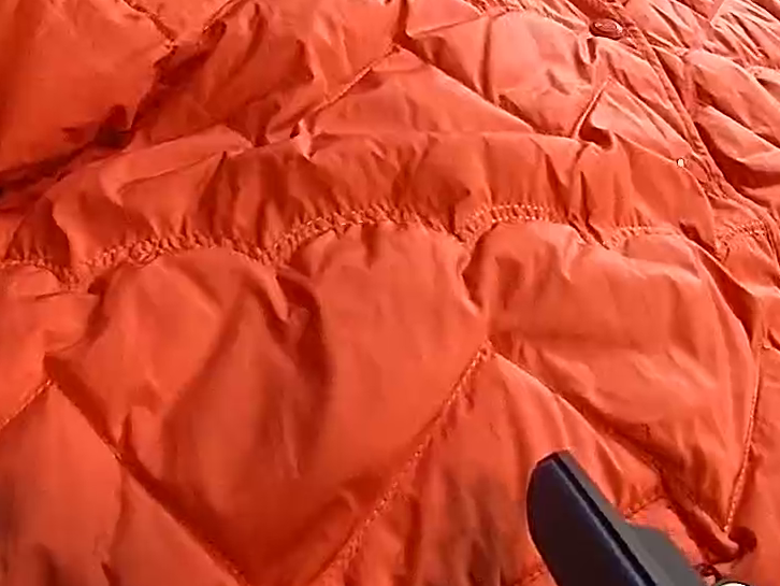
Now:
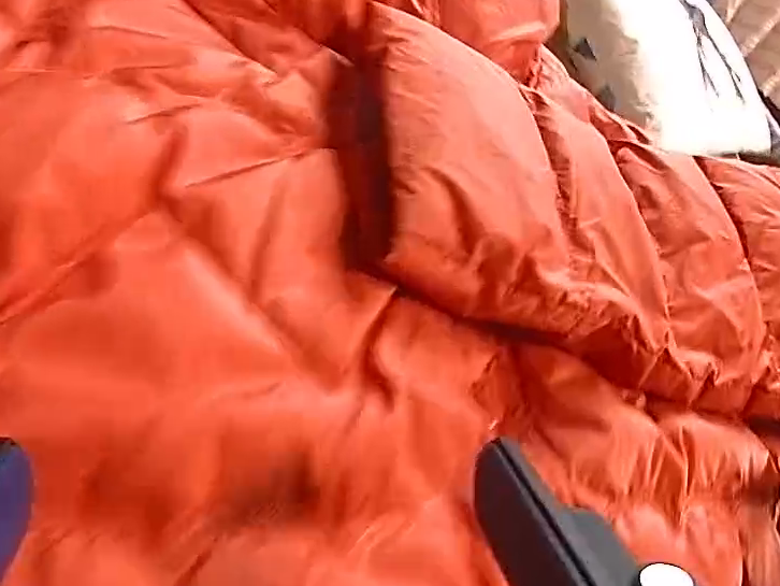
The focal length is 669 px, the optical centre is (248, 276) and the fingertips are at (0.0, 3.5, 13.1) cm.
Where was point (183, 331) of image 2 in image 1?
[442, 105]
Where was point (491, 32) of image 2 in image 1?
out of view
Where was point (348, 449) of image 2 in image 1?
[584, 165]
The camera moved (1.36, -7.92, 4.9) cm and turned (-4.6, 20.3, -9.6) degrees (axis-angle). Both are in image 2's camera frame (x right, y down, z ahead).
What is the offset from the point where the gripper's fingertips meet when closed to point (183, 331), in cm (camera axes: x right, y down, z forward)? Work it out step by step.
In image 1: (442, 105)
Lens distortion: small
Without the rotation = (442, 105) rotated by (4.6, -20.3, 9.6) degrees = (232, 70)
Disparity in y = 70 - 331 = -261 px
Pixels from centre = 70 - 276 = -206 px
Depth = (focal length · move down - pixels from centre · move ahead) / disparity = (669 · (-7.92) - (-206) · 4.9) / (-261) = (-5298.48 - (-1009.4)) / (-261) = -4289.08 / (-261) = 16.4 cm
Right of the camera = (x - centre x) · depth / focal length = (183 - 248) · 16.4 / 669 = -1.6 cm
Down from the camera = (y - centre y) · depth / focal length = (331 - 276) · 16.4 / 669 = 1.3 cm
Offset = (right, down, depth) - fingertips = (-1.6, 1.3, 16.4) - (0.0, 3.5, 13.1) = (-1.6, -2.2, 3.3) cm
Between the fingers? no
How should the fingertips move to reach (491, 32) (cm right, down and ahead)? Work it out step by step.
In image 1: out of view, so can't triangulate
Estimated depth ≈ 29.7 cm
Right of the camera ≈ 11.9 cm
Down from the camera ≈ -12.0 cm
Offset = (right, down, depth) - fingertips = (11.9, -12.0, 29.7) - (0.0, 3.5, 13.1) = (11.9, -15.5, 16.6) cm
Between the fingers? no
